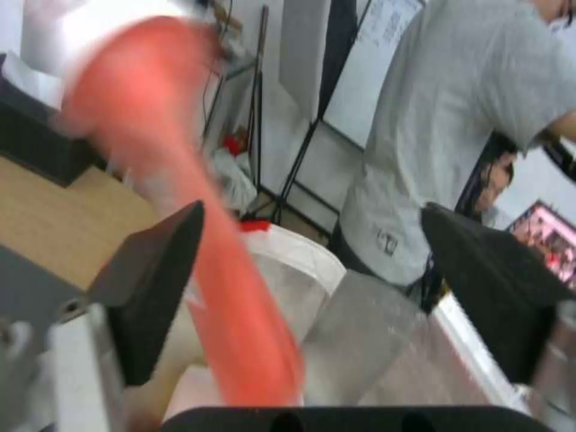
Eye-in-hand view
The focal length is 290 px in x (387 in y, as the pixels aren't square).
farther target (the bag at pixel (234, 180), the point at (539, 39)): The bag at pixel (234, 180)
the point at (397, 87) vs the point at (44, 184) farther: The point at (397, 87)
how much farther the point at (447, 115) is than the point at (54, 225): 232 mm
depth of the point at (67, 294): 443 mm
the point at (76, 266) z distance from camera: 480 mm
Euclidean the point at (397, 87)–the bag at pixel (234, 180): 1293 mm
